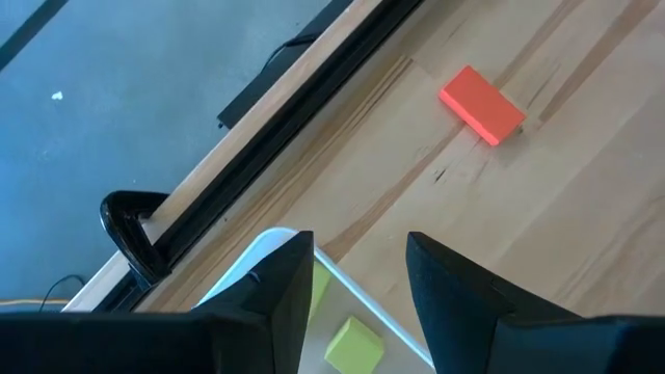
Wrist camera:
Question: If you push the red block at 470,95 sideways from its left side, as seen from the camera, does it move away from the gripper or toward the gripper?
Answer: away from the gripper

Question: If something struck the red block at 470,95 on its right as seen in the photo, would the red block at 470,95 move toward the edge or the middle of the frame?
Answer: the middle

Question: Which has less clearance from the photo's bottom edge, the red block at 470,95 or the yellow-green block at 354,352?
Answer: the yellow-green block

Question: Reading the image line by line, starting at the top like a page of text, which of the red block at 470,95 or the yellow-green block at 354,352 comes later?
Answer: the yellow-green block

